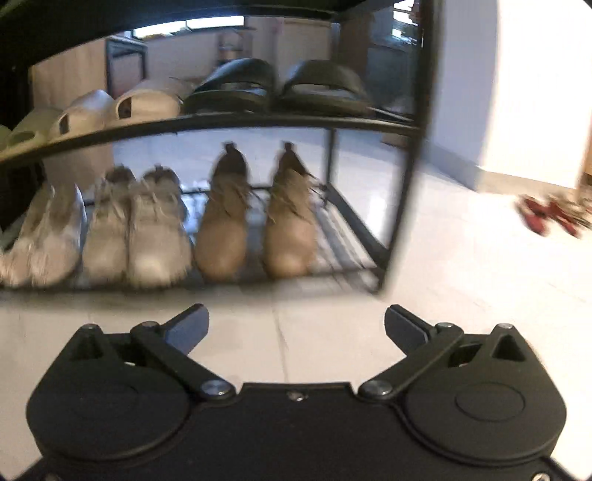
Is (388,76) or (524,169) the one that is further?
(388,76)

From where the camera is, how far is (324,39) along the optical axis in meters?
1.962

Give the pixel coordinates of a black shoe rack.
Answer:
[403, 155]

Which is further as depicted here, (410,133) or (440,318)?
(440,318)

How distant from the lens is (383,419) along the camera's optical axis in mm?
47

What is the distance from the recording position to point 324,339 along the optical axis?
0.331 m

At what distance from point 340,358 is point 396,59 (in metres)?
2.543

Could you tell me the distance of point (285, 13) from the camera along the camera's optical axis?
1.185 ft

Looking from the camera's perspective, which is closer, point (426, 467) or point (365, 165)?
point (426, 467)

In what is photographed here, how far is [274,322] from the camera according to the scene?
35.3 cm

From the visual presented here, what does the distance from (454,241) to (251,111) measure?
0.529m

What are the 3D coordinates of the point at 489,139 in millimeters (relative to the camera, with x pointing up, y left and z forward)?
(403, -704, 784)

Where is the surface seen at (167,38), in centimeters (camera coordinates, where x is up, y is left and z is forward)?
(220.4, 139.4, 202.1)

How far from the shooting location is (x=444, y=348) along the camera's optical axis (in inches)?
2.82

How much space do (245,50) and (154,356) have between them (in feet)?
10.409

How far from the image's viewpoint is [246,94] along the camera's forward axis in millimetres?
241

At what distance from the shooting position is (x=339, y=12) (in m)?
0.345

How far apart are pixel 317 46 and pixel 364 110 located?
2.420 m
